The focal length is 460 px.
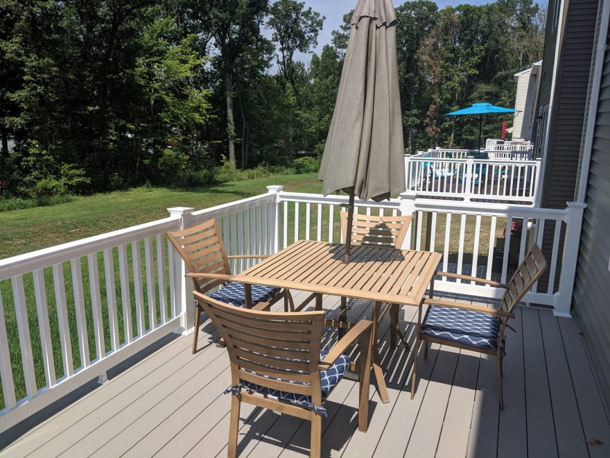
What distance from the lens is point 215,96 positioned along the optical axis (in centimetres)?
2291

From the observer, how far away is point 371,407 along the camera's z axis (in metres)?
2.82

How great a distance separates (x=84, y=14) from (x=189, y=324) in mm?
13815

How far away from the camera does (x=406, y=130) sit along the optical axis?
34.4m

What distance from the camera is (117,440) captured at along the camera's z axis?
2.49m

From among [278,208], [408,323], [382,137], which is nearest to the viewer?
[382,137]

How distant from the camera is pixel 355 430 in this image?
2.59 m

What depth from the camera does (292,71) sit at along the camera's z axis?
28266 mm

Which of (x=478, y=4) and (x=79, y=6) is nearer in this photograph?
(x=79, y=6)

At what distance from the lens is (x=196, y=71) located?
20906 millimetres

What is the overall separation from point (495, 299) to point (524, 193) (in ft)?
20.3

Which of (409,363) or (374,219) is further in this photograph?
(374,219)

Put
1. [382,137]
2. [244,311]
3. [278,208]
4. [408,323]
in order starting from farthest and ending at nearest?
[278,208] > [408,323] > [382,137] > [244,311]

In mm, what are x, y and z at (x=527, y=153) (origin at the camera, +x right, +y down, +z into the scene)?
(6575, -2226, 13602)

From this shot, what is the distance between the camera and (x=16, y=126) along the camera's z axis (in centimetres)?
1322

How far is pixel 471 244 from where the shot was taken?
9.77 meters

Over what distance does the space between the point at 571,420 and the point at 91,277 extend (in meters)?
3.04

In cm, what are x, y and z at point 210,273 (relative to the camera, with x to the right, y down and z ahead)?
(-71, 34, 345)

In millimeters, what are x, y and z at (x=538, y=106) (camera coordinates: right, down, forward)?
(5889, -3080, 11570)

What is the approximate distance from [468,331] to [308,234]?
2.38 meters

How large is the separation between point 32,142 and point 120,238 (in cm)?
1297

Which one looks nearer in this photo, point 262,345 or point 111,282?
point 262,345

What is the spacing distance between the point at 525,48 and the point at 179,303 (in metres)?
38.1
